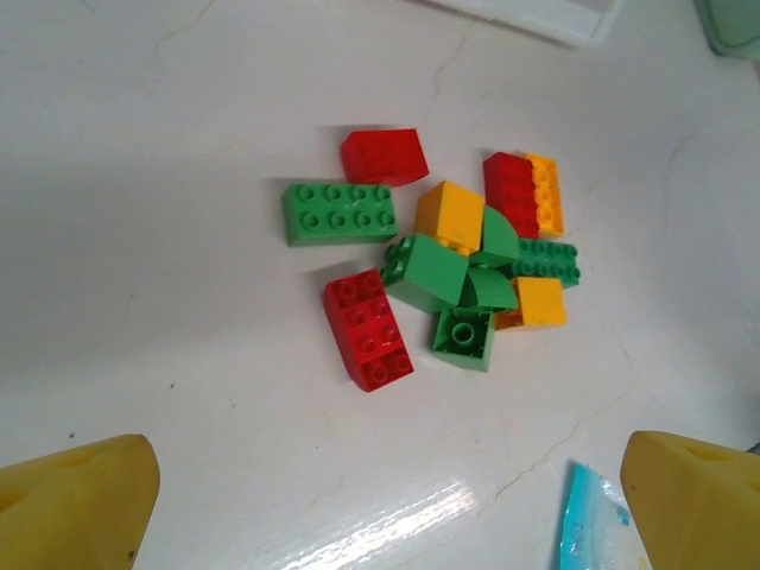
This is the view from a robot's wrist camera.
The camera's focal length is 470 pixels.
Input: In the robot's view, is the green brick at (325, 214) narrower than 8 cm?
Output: yes
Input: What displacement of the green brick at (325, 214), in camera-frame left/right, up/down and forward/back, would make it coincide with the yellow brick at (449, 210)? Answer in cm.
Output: 7.2 to the right, 0.6 up, 2.6 forward
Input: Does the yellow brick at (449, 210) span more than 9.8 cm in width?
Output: no
